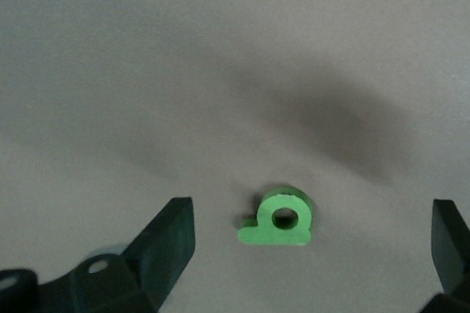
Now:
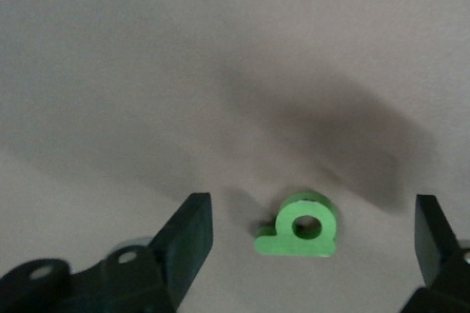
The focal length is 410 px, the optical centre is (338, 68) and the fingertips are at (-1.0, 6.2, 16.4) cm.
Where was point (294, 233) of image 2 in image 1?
[274, 224]
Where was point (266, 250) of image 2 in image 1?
[248, 240]
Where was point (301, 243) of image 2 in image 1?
[280, 233]
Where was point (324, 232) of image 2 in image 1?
[300, 223]
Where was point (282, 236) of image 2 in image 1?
[263, 227]
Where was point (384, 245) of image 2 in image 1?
[355, 234]
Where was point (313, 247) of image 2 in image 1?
[291, 236]
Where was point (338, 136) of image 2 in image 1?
[325, 126]
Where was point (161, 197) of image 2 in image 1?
[153, 185]
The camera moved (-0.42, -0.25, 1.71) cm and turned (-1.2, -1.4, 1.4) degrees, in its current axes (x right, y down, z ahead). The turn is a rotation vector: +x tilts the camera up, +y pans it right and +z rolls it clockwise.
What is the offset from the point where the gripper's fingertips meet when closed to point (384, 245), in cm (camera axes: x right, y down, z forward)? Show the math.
Same point in image 1: (355, 234)
Lens distortion: small
With the camera's turn undone = (355, 234) rotated by (1.2, 1.4, -1.4) degrees = (369, 224)
Shift in y = 224 - 245 = -21 px
Pixels from centre = 224 - 68 = 156 px
Depth = (focal length · move down - pixels from centre · move ahead) / shift = (410 · (-0.25) - 156 · 1.71) / (-21) = (-102.5 - 266.76) / (-21) = -369.26 / (-21) = 17.6 cm
Right of the camera = (x - centre x) · depth / focal length = (384 - 338) · 17.6 / 410 = 2.0 cm
Down from the camera = (y - centre y) · depth / focal length = (245 - 68) · 17.6 / 410 = 7.6 cm
From the fingertips = (right, down, depth) - fingertips = (2.0, 7.6, 17.6) - (-1.0, 6.2, 16.4) = (3.0, 1.4, 1.2) cm
Between the fingers? maybe
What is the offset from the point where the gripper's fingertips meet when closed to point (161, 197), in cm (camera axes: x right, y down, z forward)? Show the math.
Same point in image 1: (153, 185)
Lens distortion: small
With the camera's turn undone = (153, 185) rotated by (1.2, 1.4, -1.4) degrees = (169, 179)
Shift in y = 179 - 197 = -18 px
Pixels from centre = 179 - 68 = 111 px
Depth = (focal length · move down - pixels from centre · move ahead) / shift = (410 · (-0.25) - 111 · 1.71) / (-18) = (-102.5 - 189.81) / (-18) = -292.31 / (-18) = 16.2 cm
Right of the camera = (x - centre x) · depth / focal length = (161 - 338) · 16.2 / 410 = -7.0 cm
Down from the camera = (y - centre y) · depth / focal length = (197 - 68) · 16.2 / 410 = 5.1 cm
From the fingertips = (right, down, depth) - fingertips = (-7.0, 5.1, 16.2) - (-1.0, 6.2, 16.4) = (-6.0, -1.1, -0.2) cm
Between the fingers? no
